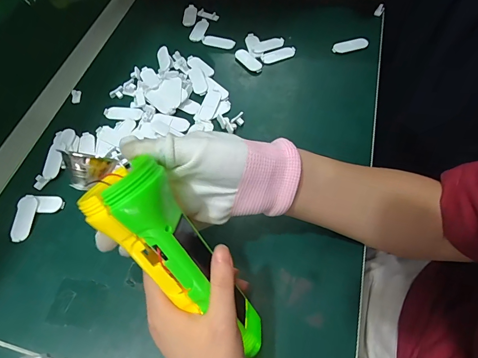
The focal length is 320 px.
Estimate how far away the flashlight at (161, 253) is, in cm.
22.4
